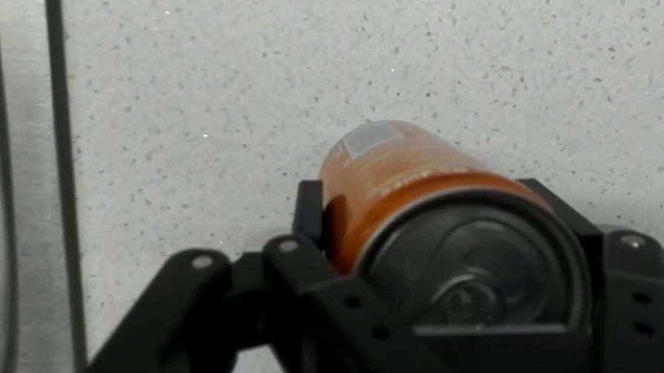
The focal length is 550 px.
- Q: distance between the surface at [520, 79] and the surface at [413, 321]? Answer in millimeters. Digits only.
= 183
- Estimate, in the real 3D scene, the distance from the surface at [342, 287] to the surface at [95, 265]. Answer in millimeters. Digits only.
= 221
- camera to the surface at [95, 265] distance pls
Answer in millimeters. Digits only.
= 283
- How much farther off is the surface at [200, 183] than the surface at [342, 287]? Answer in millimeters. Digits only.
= 173
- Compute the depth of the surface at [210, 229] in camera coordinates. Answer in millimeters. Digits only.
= 284
